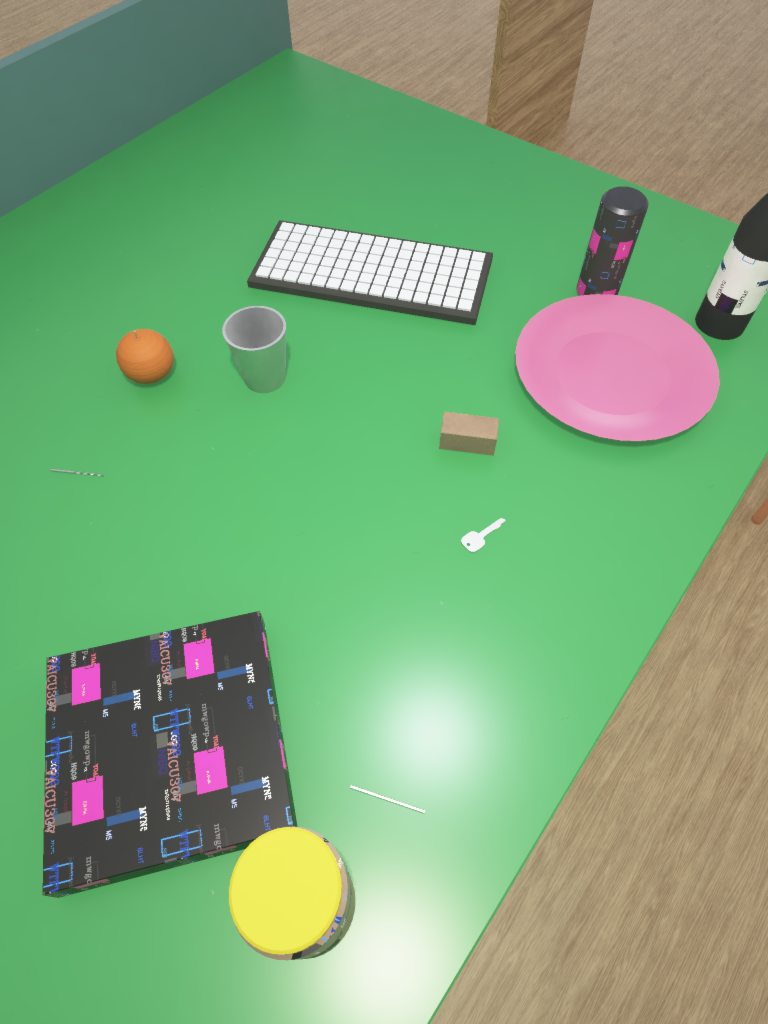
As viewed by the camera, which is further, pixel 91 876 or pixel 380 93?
pixel 380 93

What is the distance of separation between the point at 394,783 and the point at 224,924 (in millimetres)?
165

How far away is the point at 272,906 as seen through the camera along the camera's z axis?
0.413 meters

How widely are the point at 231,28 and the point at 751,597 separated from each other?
1.579m

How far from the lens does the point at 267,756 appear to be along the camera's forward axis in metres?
0.568

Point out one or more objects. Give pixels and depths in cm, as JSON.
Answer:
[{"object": "keyboard", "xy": [373, 271], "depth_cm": 90.6}, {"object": "key", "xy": [478, 538], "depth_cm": 70.7}]

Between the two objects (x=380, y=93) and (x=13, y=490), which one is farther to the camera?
(x=380, y=93)

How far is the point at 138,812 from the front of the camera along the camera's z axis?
54.6 centimetres

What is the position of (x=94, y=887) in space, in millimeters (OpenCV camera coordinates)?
(-224, 291, 541)

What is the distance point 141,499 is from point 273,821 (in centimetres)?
36.4

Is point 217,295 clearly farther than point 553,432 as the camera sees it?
Yes

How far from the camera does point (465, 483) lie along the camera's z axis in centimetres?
74.7

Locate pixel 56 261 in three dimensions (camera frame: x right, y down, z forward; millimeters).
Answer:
(-444, -340, 947)

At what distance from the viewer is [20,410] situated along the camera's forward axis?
0.806 meters

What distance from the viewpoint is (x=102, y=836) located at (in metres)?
0.537

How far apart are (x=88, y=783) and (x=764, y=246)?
0.838 meters

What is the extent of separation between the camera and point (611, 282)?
2.825 ft

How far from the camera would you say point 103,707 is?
1.936 ft
